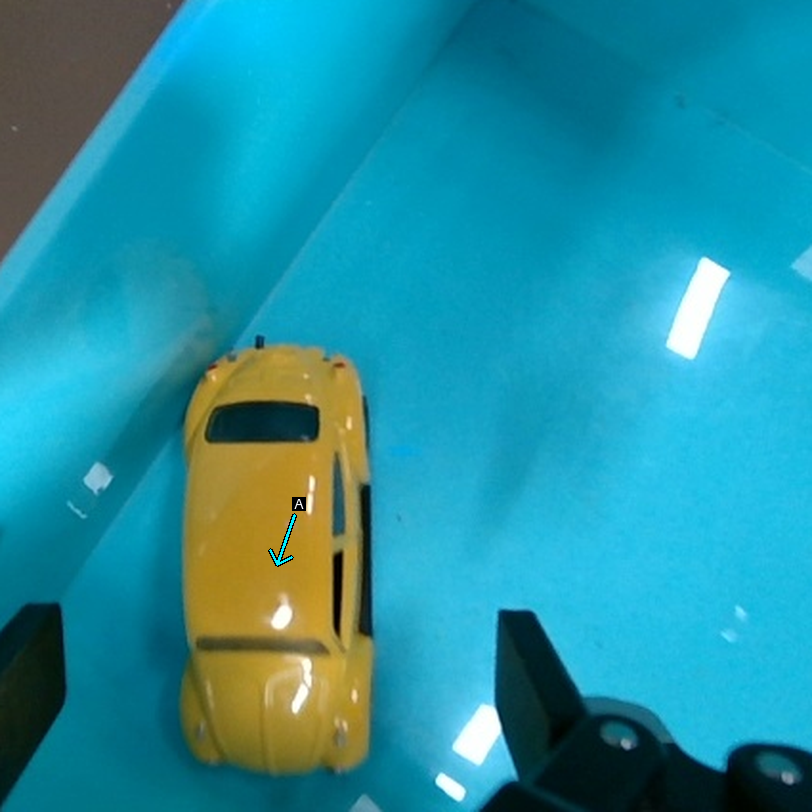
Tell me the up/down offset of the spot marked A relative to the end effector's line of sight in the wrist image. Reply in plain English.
On the wrist cam picture, the spot marked A is away from where the fingers aim, vertically, by 13 mm up.
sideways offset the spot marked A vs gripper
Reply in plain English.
Measured sideways from the fingers, the position of the spot marked A is 2 mm left.
